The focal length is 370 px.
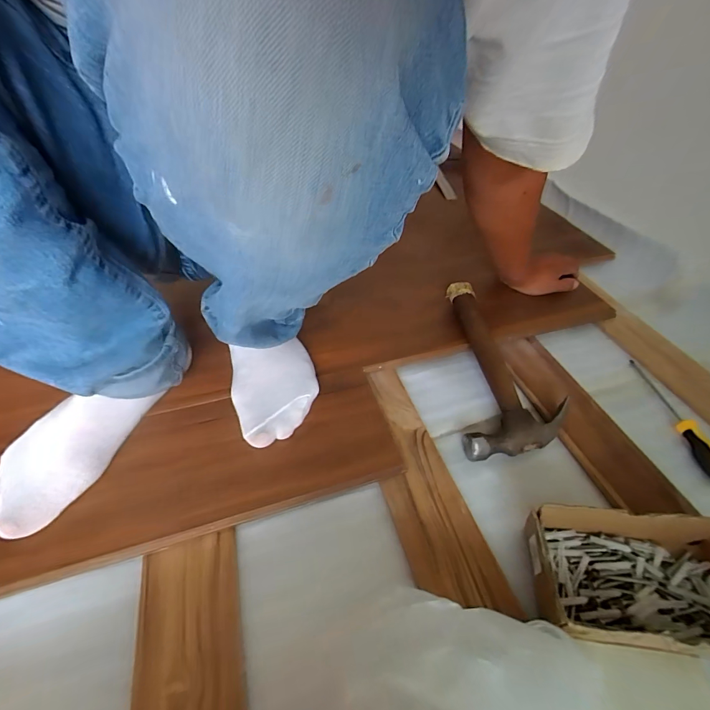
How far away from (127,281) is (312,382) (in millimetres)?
221

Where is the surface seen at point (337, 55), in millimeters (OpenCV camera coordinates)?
(-5, -85, 105)

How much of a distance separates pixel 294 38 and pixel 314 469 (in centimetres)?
37.2

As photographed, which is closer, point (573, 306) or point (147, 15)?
point (147, 15)

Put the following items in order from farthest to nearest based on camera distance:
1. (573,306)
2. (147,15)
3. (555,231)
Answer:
1. (555,231)
2. (573,306)
3. (147,15)

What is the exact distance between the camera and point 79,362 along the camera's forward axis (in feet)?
1.167

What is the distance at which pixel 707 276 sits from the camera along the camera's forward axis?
55.6 centimetres

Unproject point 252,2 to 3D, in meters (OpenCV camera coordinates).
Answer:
(-0.026, -0.090, 0.096)

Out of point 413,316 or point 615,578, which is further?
point 413,316

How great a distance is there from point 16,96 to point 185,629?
1.304ft

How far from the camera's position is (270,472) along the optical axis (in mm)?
398

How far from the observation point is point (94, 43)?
131 mm

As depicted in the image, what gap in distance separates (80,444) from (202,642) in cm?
21.6

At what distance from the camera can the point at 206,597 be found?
33.1cm

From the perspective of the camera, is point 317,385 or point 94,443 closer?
point 94,443

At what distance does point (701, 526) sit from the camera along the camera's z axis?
0.311 m

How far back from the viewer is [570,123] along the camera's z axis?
26.0cm

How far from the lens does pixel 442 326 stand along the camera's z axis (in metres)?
0.578

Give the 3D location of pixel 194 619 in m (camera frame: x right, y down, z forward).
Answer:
(-0.136, 0.227, 0.320)

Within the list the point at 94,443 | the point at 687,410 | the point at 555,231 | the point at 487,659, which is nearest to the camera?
the point at 487,659

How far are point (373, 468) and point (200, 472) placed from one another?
18.1 centimetres

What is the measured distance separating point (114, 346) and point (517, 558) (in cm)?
44.9

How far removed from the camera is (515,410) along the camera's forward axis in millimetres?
438
